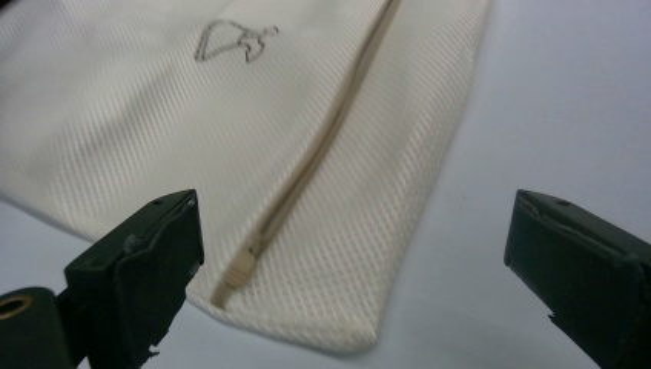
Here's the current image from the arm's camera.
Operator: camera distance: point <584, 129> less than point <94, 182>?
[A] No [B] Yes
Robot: B
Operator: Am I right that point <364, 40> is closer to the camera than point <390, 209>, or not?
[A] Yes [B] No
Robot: B
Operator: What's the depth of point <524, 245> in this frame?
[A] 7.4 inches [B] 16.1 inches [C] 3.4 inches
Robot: C
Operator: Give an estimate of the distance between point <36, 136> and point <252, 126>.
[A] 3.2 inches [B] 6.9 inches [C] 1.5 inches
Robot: B
